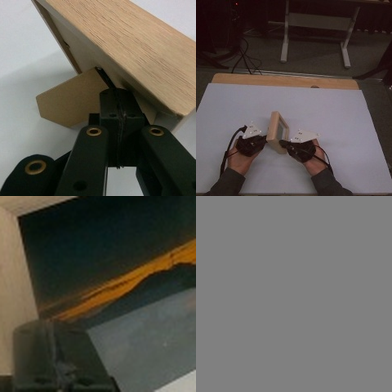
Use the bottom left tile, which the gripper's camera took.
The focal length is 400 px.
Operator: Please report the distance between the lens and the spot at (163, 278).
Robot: Looks like 15.4cm.
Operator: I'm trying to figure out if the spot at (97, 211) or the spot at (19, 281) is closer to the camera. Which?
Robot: The spot at (19, 281), it seems.
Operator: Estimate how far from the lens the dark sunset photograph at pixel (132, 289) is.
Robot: Around 14.7cm.
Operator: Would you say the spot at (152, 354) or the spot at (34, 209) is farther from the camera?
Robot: The spot at (152, 354) is further.
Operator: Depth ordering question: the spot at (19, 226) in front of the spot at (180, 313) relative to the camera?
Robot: yes
